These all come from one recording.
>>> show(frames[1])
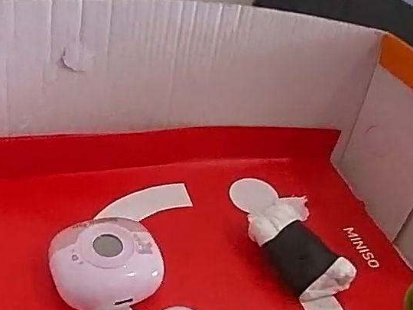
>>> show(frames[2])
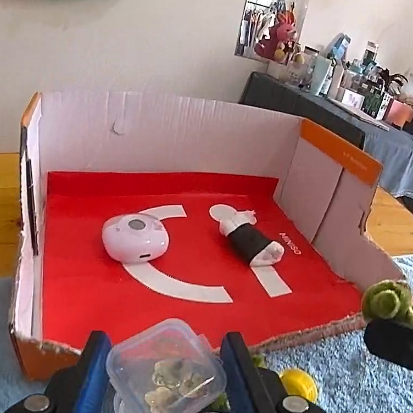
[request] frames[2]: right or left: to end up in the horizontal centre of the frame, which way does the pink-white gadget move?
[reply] right
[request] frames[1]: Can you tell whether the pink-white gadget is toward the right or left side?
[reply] left
